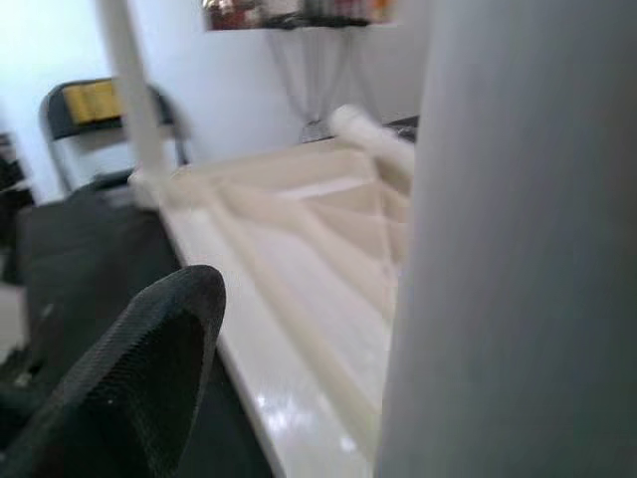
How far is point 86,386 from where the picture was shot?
57 millimetres

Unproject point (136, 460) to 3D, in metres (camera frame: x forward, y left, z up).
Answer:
(0.061, 0.028, -0.034)

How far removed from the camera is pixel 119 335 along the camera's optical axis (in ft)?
0.214

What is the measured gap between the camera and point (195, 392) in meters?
0.075

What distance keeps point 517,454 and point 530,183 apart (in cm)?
4.7

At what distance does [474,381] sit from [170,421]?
0.165 feet

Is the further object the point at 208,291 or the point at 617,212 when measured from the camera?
the point at 208,291

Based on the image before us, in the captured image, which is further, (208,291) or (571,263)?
(208,291)

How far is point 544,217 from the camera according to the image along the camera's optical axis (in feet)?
0.178

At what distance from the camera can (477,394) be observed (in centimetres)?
6.3

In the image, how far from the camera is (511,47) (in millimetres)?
55

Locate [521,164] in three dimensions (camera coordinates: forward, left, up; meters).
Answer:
(0.095, -0.048, 0.017)

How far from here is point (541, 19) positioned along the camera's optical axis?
0.053 meters

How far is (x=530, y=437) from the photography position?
59 millimetres

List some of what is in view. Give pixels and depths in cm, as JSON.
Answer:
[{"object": "leg", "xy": [518, 250], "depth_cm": 5.7}]

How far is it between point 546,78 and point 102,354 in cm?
7.6

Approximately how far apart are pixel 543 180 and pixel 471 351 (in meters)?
0.033
